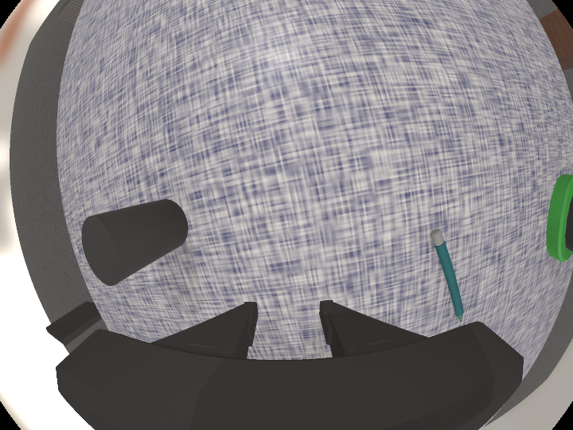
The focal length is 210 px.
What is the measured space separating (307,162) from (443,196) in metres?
0.086

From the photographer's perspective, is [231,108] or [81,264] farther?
[81,264]

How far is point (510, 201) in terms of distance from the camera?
0.095 metres

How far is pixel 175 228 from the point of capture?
0.371ft

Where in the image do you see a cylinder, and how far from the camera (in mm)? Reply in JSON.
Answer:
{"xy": [132, 238], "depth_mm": 79}

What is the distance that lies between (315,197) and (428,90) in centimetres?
9.9

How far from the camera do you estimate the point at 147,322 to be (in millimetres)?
153

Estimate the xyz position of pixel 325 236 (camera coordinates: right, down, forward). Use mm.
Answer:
(22, 12, 117)

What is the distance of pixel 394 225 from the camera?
111mm

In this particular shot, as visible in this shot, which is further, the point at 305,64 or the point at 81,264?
the point at 81,264

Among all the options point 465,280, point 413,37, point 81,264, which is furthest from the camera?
point 81,264

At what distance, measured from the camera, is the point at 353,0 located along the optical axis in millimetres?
85

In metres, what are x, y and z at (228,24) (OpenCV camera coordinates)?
(-0.039, -0.128, 0.098)

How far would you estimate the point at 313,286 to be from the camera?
0.124 meters

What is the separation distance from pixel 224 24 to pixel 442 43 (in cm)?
15.0

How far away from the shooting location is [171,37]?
103 millimetres

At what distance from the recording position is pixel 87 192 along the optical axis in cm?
13.7

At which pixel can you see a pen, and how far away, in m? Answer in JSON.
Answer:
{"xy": [448, 271], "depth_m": 0.105}

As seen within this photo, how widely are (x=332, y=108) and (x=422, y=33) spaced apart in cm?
9.4
